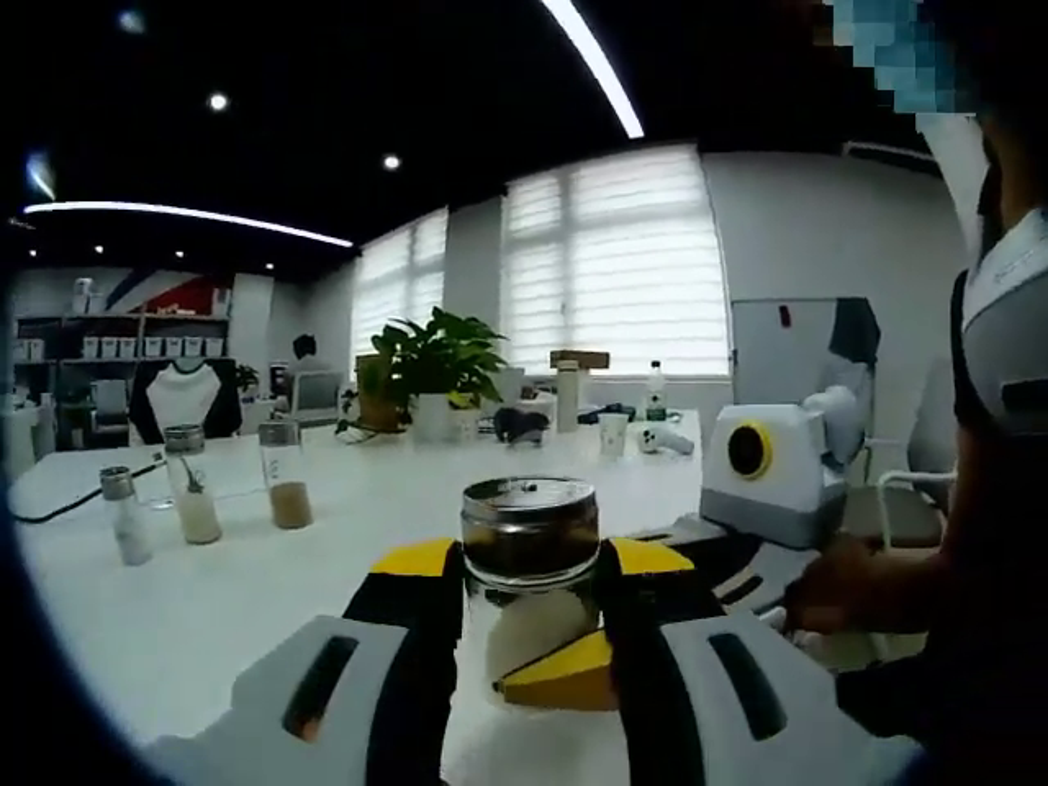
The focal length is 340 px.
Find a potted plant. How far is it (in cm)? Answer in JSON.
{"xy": [446, 359], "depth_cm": 85.9}
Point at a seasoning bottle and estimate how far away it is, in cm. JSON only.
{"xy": [279, 434], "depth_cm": 29.5}
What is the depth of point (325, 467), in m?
0.574
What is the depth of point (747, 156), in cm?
164.6
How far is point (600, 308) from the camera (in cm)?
234.2
